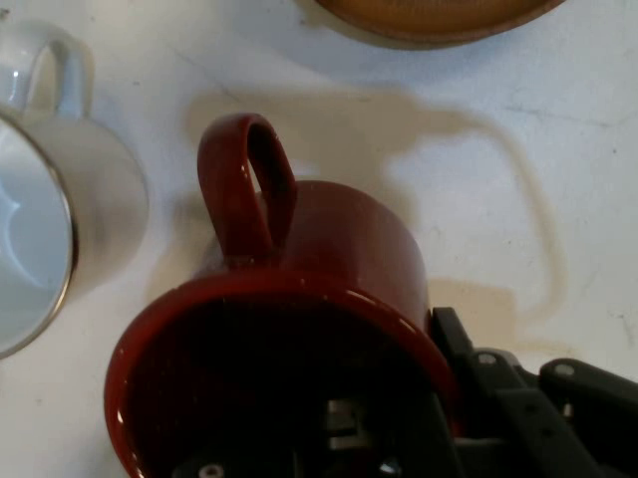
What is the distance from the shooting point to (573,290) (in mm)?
254

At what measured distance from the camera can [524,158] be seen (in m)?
0.247

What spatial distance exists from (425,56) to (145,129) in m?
0.120

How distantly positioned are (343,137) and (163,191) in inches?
3.19

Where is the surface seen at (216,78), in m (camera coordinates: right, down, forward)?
(-0.043, -0.067, 0.251)

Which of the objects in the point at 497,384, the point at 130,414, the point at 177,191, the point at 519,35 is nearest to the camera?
the point at 497,384

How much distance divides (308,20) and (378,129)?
2.05 inches

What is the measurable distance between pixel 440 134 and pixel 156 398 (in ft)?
0.506

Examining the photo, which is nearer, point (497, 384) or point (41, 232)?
point (497, 384)

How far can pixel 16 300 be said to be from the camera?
0.272 meters

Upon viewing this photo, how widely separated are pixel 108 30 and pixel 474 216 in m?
0.170

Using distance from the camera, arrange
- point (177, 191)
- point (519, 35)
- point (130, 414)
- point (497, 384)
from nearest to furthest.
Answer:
point (497, 384)
point (130, 414)
point (519, 35)
point (177, 191)

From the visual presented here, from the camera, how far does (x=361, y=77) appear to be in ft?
0.809

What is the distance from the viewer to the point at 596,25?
23.5 cm

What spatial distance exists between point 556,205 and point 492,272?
0.037 m

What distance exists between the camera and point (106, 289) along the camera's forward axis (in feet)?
0.892

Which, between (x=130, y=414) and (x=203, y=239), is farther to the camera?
(x=203, y=239)

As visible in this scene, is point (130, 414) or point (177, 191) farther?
point (177, 191)

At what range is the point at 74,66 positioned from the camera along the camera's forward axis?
0.246 metres

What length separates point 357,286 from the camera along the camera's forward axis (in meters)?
0.126

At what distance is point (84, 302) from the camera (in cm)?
27.4

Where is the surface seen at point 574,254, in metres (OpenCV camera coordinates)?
(0.106, 0.007, 0.252)

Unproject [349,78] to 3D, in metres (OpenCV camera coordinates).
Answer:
(0.012, -0.066, 0.247)
